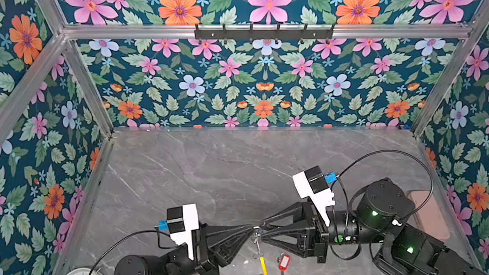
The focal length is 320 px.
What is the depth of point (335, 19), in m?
0.941
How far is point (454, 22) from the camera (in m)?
0.951
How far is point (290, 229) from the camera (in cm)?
51.4
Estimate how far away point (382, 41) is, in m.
1.001
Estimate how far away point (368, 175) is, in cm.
108.9
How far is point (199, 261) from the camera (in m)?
0.513
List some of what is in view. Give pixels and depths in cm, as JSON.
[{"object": "black hook rail", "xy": [251, 33], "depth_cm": 93.4}]
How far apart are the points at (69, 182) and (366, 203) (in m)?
0.926
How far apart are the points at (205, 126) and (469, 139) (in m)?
0.884
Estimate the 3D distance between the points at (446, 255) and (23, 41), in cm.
102.7
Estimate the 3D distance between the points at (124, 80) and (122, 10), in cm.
25.1
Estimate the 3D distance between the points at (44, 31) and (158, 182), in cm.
53.9
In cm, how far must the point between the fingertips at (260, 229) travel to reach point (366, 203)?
17.6
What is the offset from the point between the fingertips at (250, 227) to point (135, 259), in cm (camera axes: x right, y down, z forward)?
-17.8, 3.9, -5.2
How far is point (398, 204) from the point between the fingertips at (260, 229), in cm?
21.7
